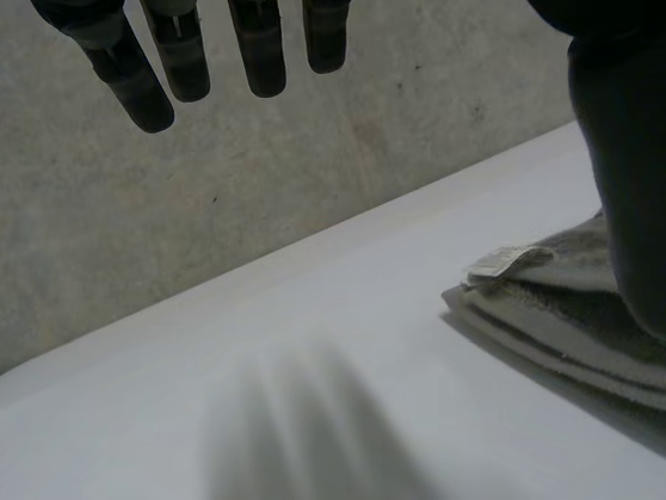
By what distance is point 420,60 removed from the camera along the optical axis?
0.68 meters

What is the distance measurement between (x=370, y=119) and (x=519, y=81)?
259 millimetres

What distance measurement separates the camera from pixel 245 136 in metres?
0.63

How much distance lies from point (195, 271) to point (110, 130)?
0.21m

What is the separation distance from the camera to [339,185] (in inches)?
26.84

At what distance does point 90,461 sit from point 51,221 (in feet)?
1.20

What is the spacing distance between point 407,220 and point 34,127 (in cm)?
46.5

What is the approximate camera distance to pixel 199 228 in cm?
63.8

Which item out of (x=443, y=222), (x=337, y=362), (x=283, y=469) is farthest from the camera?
(x=443, y=222)

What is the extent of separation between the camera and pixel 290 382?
13.00 inches

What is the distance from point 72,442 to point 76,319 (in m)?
0.29

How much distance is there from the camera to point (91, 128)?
0.58m

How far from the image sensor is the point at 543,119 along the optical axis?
757 mm

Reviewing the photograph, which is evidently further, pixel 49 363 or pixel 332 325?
pixel 49 363

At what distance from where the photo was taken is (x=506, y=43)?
71.4cm

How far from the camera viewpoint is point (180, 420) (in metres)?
0.34

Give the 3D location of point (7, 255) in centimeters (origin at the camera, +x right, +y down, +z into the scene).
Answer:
(-40.2, 0.7, 58.0)

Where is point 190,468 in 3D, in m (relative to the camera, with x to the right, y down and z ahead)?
(-0.086, 0.132, 0.283)

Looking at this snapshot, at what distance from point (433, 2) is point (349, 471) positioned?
657 mm

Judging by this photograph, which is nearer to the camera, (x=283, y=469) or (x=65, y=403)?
(x=283, y=469)

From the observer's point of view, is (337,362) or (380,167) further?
(380,167)

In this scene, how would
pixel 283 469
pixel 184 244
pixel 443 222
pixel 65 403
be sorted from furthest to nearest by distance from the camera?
pixel 184 244
pixel 443 222
pixel 65 403
pixel 283 469

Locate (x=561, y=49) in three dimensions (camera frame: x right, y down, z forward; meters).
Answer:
(0.368, -0.323, 0.742)
